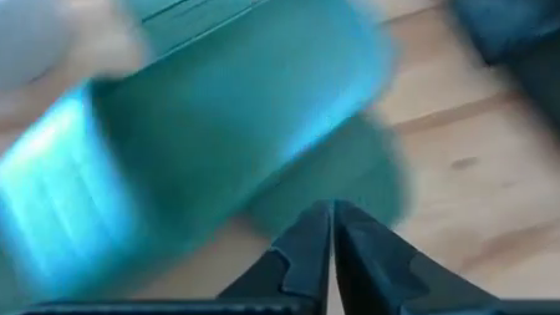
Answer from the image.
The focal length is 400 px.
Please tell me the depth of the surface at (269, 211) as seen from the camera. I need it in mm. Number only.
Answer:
268
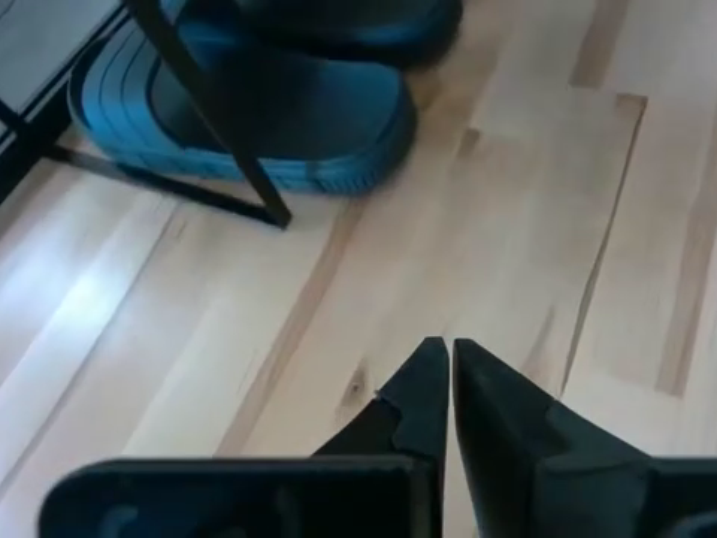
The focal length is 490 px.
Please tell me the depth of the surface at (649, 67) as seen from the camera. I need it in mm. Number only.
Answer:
264
